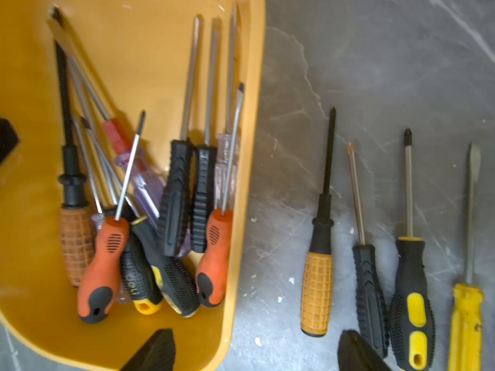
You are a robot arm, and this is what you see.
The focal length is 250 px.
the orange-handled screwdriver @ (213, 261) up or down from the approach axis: down
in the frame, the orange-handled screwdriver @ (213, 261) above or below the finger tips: above
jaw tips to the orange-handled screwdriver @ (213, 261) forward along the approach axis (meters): 0.071
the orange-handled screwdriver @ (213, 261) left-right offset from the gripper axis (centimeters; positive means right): -2.4
